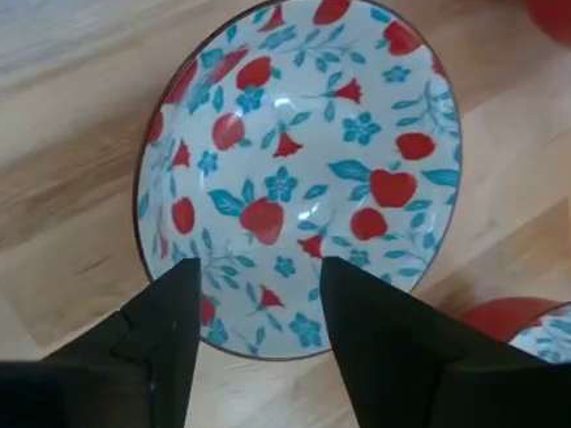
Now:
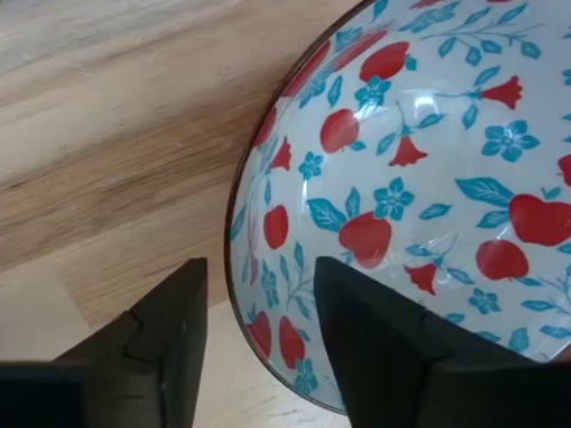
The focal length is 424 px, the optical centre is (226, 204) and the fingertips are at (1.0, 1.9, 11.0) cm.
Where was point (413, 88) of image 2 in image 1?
[283, 92]
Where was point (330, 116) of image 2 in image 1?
[218, 120]
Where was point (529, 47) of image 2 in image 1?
[356, 56]
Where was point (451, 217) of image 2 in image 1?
[328, 194]
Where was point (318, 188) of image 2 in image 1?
[217, 181]
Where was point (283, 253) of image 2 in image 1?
[192, 237]
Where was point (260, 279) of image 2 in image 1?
[171, 257]
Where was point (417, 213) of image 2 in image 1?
[302, 194]
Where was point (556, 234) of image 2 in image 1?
[401, 197]
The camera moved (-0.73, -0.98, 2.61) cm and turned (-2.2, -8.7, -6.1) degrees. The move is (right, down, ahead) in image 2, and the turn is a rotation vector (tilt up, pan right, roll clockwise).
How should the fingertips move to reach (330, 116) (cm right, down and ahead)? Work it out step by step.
Same point in image 1: (218, 120)
Lens distortion: small
Without the rotation = (218, 120) rotated by (2.2, 8.7, 6.1) degrees = (293, 105)
Shift in x = 293 - 330 = -37 px
Pixels from centre = 293 - 226 = 67 px
Depth = (focal length × move right - pixels from centre × move ahead) / shift = (424 × (-0.73) - 67 × 2.61) / (-37) = (-309.52 - 174.87) / (-37) = -484.39 / (-37) = 13.1 cm
Right of the camera = (x - centre x) × depth / focal length = (330 - 226) × 13.1 / 424 = 3.2 cm
Down from the camera = (y - centre y) × depth / focal length = (116 - 204) × 13.1 / 424 = -2.7 cm
Offset = (right, down, depth) - fingertips = (3.2, -2.7, 13.1) - (1.0, 1.9, 11.0) = (2.2, -4.6, 2.1) cm
Is that point where the fingertips would close? no
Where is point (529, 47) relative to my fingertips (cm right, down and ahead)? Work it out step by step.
Same point in image 1: (356, 56)
Lens distortion: small
Without the rotation = (356, 56) rotated by (2.2, 8.7, 6.1) degrees = (450, 47)
Shift in x = 450 - 529 = -79 px
Pixels from centre = 450 - 226 = 224 px
Depth = (focal length × move right - pixels from centre × move ahead) / shift = (424 × (-0.73) - 224 × 2.61) / (-79) = (-309.52 - 584.64) / (-79) = -894.16 / (-79) = 11.3 cm
Right of the camera ≈ 8.2 cm
Down from the camera ≈ -4.3 cm
Offset = (right, down, depth) - fingertips = (8.2, -4.3, 11.3) - (1.0, 1.9, 11.0) = (7.2, -6.2, 0.3) cm
Is that point where the fingertips would close? no
